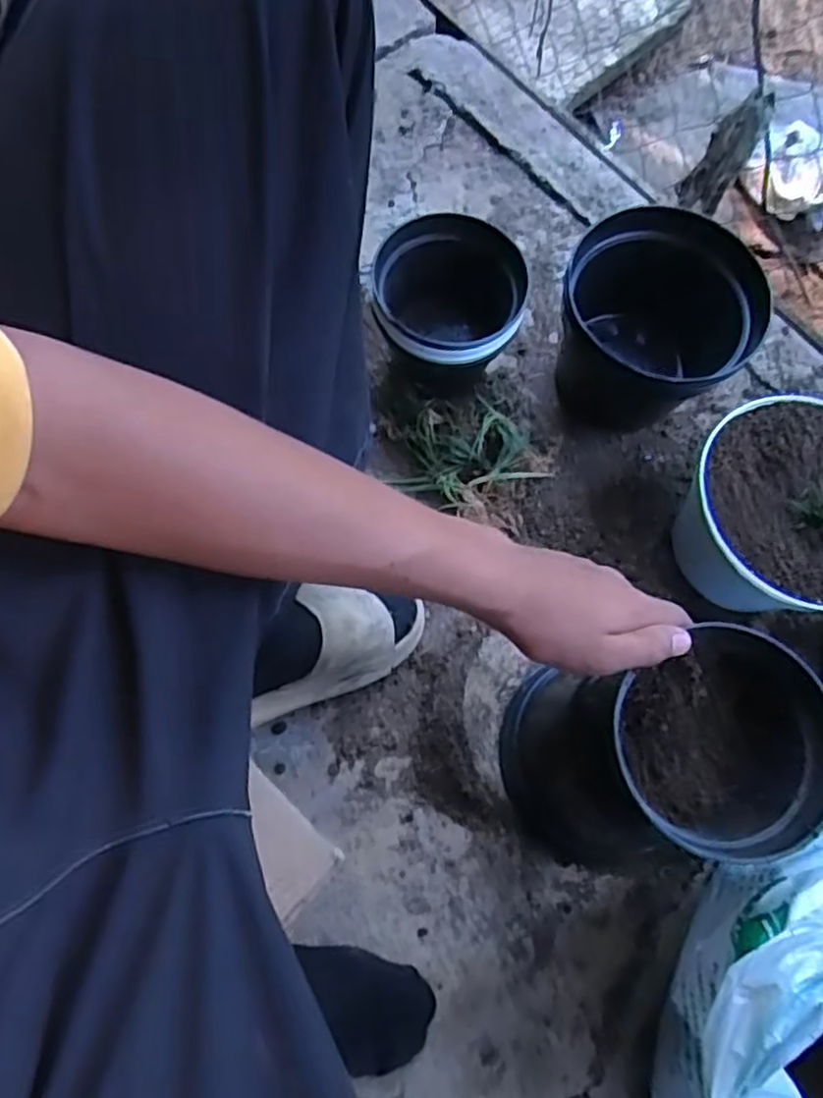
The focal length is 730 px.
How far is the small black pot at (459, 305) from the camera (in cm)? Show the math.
Edges: (449, 213), (449, 395)
True size ~ 17.0 cm
Size in the image = 395 - 213 = 182 px
Distance = focal length * true size / size in the image = 730 * 17.0 / 182 = 68.2 cm
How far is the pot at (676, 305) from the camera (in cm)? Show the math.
Edges: (647, 205), (647, 426)
True size ~ 20.9 cm
Size in the image = 426 - 205 = 221 px
Distance = focal length * true size / size in the image = 730 * 20.9 / 221 = 69.0 cm
